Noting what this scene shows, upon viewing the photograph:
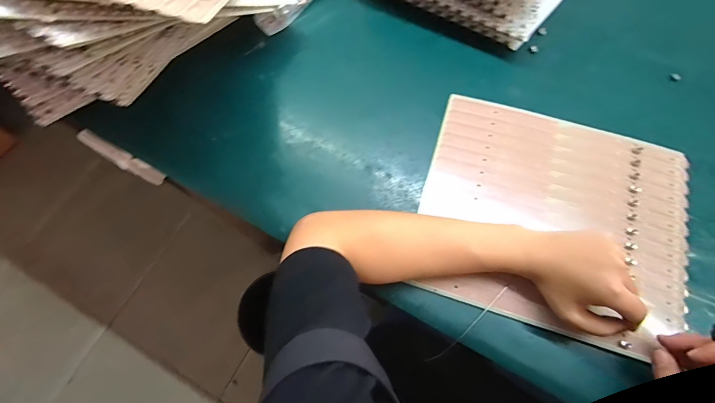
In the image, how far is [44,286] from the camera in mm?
1114

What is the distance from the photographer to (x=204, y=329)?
112.2 centimetres

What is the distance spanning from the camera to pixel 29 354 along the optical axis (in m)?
1.101

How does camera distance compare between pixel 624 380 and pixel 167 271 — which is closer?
pixel 624 380

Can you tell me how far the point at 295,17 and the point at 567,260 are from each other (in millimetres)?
462

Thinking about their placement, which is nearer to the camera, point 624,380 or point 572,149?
point 624,380

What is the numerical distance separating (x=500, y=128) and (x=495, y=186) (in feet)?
0.262

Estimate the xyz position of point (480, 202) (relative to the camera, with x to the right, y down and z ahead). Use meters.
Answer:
(0.140, 0.002, 0.399)

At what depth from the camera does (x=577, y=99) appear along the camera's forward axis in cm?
47.2

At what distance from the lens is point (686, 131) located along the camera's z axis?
0.440 m

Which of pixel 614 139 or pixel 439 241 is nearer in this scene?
pixel 439 241

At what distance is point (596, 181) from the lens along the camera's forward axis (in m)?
0.410

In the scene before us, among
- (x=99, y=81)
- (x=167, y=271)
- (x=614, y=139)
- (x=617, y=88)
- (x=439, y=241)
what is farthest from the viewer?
(x=167, y=271)

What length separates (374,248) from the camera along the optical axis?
0.326 meters

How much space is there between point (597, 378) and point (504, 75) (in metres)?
0.371

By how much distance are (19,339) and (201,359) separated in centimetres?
59.7

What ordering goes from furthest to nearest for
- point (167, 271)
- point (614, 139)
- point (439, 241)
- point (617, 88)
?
point (167, 271) > point (617, 88) > point (614, 139) > point (439, 241)

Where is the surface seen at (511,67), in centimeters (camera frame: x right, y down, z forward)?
(21.0, -18.4, 47.9)

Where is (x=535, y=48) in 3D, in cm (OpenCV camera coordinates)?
(24.4, -20.9, 48.0)

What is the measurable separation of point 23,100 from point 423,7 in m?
0.515

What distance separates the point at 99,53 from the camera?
13.26 inches

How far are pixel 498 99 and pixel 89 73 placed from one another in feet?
1.614

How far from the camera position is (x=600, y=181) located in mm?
410
